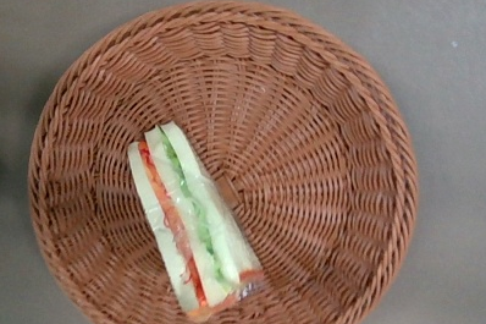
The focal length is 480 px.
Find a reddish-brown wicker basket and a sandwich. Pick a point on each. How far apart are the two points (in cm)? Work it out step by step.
Reddish-brown wicker basket: pixel (352, 126), depth ≈ 35.4 cm
Sandwich: pixel (189, 219), depth ≈ 32.5 cm
Offset in the image plane ≈ 13.9 cm
Depth offset = 35.4 - 32.5 = 2.9 cm
Straight-line distance = √(offset in the image plane² + depth offset²) = √(13.9² + 2.9²) = 14.2 cm
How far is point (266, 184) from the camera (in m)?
0.384
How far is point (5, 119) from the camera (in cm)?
40.8
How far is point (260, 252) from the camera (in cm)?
40.4
